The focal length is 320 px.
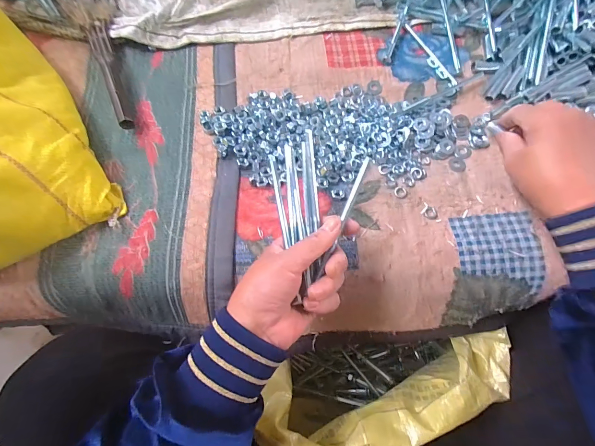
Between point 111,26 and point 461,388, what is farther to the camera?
point 111,26

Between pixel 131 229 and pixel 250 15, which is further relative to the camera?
pixel 250 15

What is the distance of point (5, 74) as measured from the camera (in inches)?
13.83

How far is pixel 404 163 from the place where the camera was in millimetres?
373

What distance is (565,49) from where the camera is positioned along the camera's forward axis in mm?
398

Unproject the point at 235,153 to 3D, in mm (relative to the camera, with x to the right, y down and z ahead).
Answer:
(-72, -80, 370)

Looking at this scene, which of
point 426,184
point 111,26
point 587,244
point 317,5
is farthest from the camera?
point 317,5

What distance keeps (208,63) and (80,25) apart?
0.17m

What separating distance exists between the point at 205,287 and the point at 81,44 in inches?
14.74

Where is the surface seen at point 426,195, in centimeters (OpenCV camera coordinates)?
(14.6, -3.1, 36.1)

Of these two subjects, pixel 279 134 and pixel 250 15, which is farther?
pixel 250 15

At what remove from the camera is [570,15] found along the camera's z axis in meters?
0.40

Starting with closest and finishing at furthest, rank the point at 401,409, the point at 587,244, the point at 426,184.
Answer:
the point at 587,244
the point at 401,409
the point at 426,184

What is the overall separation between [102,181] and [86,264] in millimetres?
87

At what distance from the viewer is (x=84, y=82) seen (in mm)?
409

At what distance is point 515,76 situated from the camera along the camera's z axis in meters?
0.41

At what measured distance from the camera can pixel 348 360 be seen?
475 mm

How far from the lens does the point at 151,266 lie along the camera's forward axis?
31.7 centimetres

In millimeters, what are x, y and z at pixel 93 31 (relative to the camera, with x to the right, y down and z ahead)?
(-263, -246, 412)

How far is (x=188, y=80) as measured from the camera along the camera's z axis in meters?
0.41

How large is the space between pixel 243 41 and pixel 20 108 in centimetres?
26.9

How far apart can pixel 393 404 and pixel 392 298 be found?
104mm
